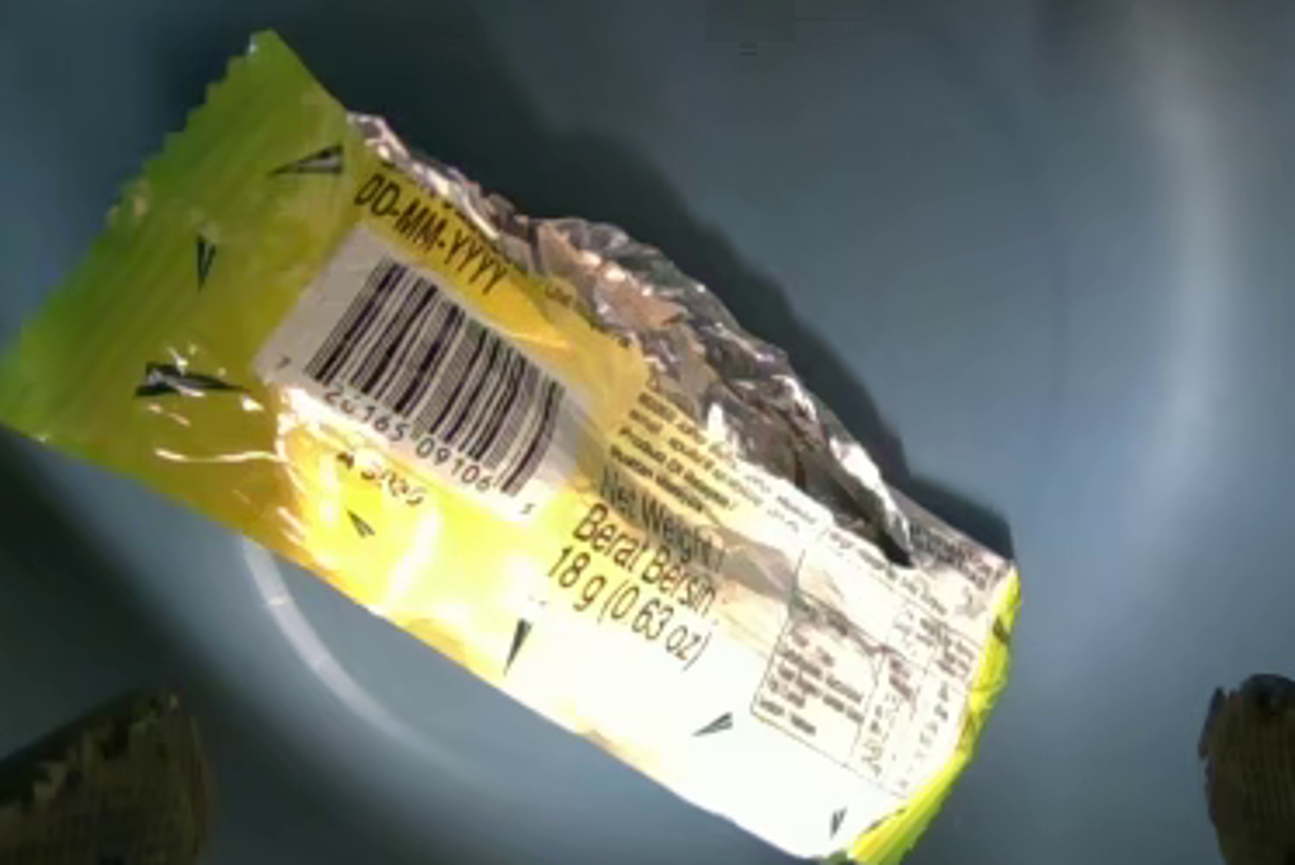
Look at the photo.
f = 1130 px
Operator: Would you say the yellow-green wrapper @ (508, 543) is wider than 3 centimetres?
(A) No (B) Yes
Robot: B
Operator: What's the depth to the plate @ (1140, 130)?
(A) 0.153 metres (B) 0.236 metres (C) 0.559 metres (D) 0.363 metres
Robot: A
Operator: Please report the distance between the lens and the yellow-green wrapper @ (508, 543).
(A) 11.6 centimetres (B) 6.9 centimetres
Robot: A
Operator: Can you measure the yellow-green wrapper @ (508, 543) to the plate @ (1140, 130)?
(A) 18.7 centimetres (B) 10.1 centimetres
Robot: B
